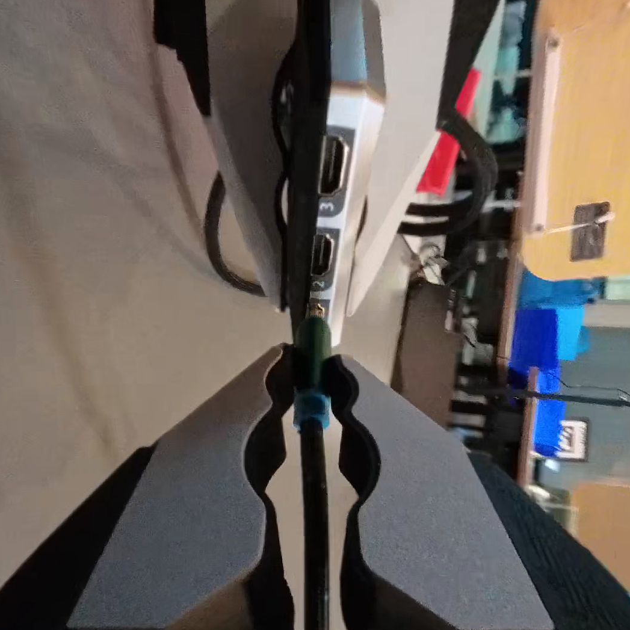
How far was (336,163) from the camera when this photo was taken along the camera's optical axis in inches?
4.78

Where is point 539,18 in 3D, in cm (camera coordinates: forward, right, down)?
(58.6, 24.1, -30.6)

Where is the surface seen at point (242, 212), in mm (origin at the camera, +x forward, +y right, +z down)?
(165, -24, -31)

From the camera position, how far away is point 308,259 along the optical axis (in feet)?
0.455

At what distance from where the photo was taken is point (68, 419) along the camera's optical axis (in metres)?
0.215

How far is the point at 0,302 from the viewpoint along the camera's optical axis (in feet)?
0.632

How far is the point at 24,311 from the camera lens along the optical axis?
201mm

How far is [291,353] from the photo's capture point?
13.5 centimetres

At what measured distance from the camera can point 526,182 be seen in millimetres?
641

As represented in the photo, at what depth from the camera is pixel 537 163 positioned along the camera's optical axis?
617 millimetres

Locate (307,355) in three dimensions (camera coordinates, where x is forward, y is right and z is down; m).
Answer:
(0.137, -0.002, 0.013)

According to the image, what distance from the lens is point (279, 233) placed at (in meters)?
0.162
